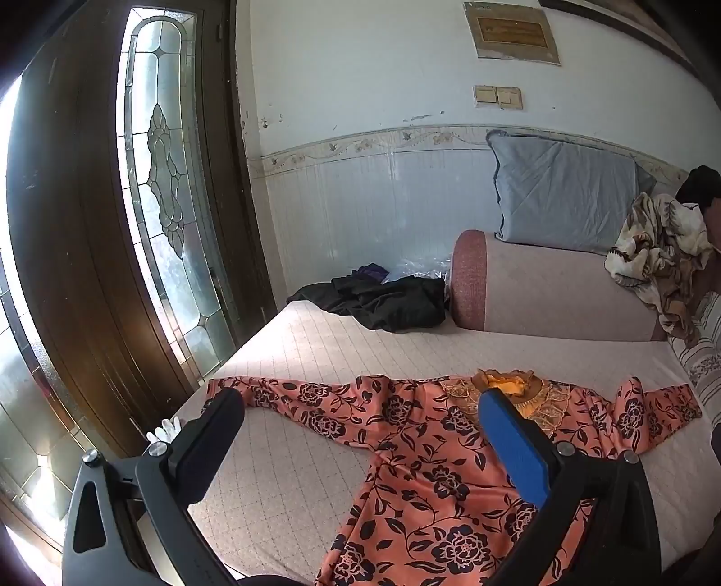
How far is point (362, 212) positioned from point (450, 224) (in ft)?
1.13

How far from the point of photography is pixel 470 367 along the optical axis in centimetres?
58.5

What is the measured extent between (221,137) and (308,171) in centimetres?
41.1

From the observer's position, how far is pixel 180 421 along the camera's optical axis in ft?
1.59

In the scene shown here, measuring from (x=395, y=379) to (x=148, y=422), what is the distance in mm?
813

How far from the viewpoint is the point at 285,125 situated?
98.0 centimetres

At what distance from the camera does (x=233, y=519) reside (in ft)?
0.98

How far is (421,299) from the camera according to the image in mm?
727

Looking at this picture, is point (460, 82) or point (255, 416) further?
point (460, 82)

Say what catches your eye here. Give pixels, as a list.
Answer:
- glass door [167,180]

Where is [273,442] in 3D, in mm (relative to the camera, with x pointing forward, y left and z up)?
(440, 153, -239)

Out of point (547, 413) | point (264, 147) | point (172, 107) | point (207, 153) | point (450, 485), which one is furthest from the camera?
point (264, 147)

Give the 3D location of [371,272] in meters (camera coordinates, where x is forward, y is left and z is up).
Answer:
(1.038, -0.048, 0.138)

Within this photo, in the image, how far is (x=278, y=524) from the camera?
0.30 metres

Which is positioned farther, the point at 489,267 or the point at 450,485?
the point at 489,267

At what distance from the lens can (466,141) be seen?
780 mm

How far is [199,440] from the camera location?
0.234 ft

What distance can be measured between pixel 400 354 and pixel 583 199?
76.0 centimetres
